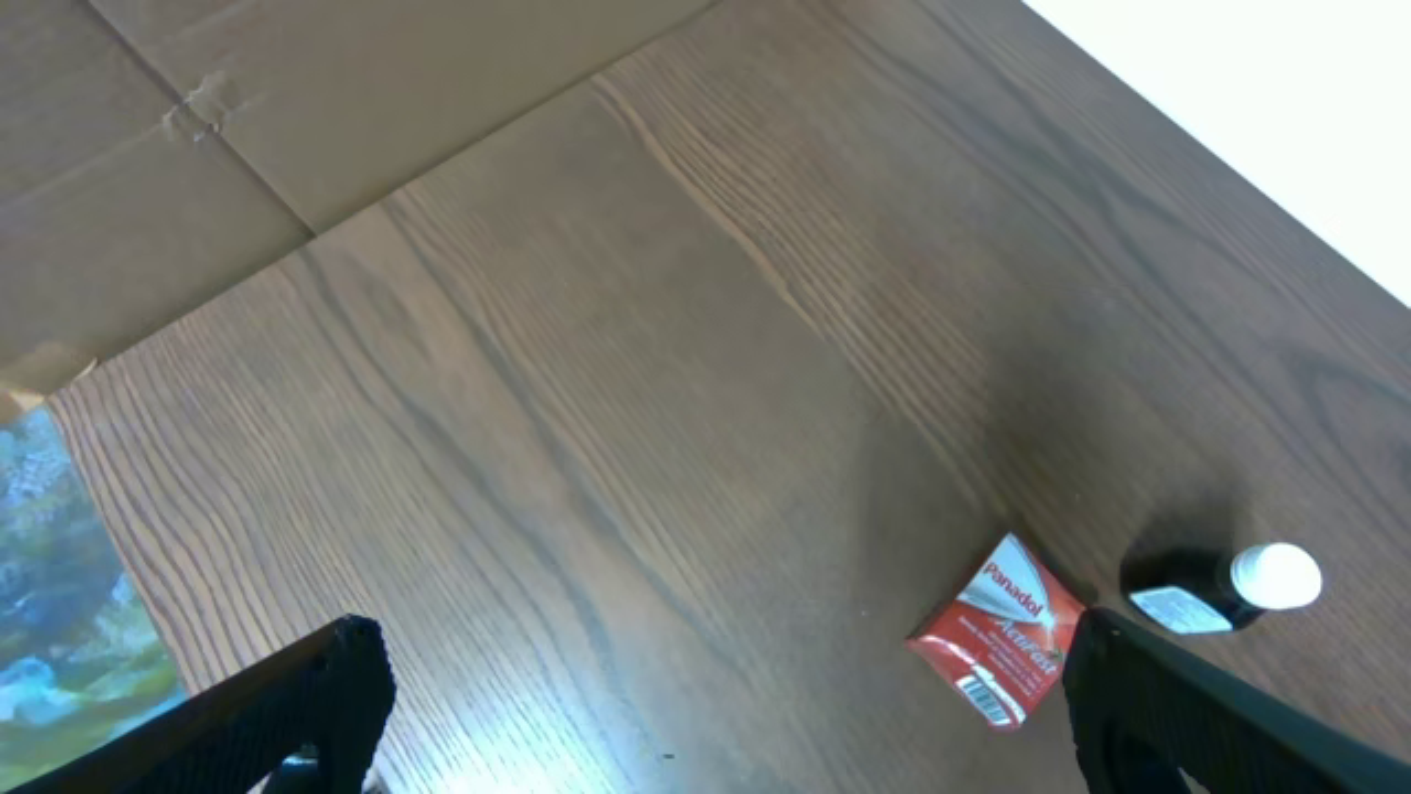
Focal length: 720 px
Where in 3D space is the red packet, relative to the camera? Use the camera axes x right, y down, z forward and give the answer in centimetres.
Answer: (16.0, 13.5, 39.7)
